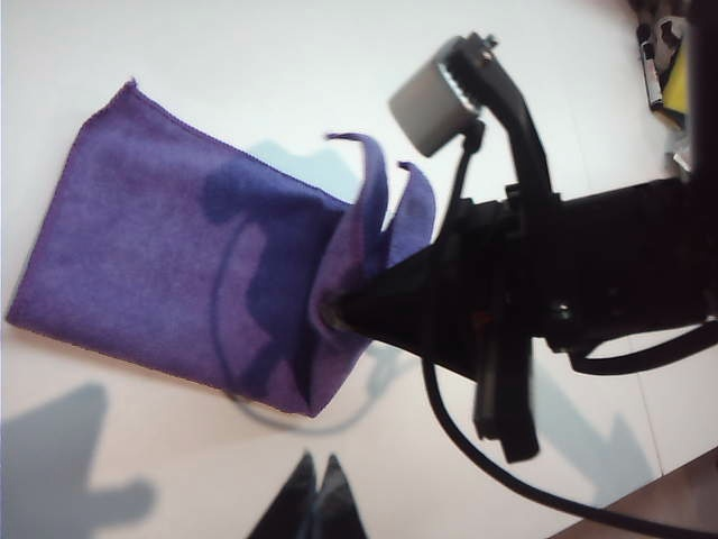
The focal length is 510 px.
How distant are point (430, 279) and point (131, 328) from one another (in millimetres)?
170

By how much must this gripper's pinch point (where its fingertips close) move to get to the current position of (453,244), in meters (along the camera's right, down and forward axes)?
(0.043, -0.049, 0.107)

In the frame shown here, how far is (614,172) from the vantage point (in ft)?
2.061

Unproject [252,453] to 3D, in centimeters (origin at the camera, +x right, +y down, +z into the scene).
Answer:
(-6.7, 10.6, 29.8)

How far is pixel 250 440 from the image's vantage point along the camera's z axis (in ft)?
0.981

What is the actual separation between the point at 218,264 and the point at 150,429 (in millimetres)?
100

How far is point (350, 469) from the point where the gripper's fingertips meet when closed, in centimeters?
25.3

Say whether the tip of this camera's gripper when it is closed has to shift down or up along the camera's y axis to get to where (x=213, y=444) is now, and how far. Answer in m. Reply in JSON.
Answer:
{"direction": "down", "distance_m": 0.059}

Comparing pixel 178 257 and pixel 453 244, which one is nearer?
pixel 453 244

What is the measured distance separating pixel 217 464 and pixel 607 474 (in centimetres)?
37.0

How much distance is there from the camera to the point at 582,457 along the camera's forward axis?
1.515 feet

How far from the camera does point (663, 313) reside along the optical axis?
178 mm

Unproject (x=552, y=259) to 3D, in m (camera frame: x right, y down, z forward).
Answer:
(0.066, -0.004, 0.182)

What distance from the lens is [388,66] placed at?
1.450ft

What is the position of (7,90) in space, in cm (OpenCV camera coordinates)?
(-19.1, -9.5, 26.9)

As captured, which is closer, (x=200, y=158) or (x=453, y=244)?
(x=453, y=244)

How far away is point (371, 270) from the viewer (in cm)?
24.3

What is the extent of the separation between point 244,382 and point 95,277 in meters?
0.099

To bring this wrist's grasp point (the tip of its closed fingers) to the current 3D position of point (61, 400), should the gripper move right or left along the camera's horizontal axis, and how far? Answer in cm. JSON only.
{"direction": "left", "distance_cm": 14.1}

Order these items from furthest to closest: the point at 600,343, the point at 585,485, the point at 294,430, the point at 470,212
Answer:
the point at 585,485, the point at 294,430, the point at 470,212, the point at 600,343

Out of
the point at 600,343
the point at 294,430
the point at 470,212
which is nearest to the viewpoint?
the point at 600,343

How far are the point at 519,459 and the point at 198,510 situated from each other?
0.198 metres

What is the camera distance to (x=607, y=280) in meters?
0.180

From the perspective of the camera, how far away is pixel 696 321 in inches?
7.02

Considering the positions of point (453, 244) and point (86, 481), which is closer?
point (453, 244)

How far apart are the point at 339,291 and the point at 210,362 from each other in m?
0.099

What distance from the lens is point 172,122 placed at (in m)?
0.315
